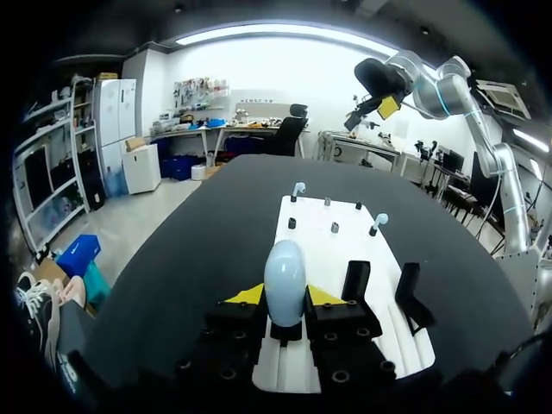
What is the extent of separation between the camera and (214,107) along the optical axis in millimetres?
2533

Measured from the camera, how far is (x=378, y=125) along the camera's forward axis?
2.202 meters

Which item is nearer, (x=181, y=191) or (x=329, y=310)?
(x=329, y=310)

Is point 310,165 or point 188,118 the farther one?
point 188,118

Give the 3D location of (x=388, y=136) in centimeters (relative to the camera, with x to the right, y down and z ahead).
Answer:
(137.8, -111.1, 206.5)

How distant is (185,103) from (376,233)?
11.989 feet

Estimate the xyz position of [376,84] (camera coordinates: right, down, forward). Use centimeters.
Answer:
(17.4, -26.2, 25.9)

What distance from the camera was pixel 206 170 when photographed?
7.780 ft

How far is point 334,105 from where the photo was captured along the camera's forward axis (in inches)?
98.14

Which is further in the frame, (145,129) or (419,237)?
(145,129)

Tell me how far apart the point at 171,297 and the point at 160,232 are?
12.2 cm

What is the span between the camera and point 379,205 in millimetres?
364

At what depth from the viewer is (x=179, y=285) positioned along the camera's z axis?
154 mm

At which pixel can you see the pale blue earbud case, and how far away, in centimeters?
[285, 274], 9.4 centimeters

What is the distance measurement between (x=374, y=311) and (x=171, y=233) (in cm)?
27.2

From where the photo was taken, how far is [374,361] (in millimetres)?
45

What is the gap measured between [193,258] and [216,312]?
0.476 feet

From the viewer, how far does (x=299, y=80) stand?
7.606ft
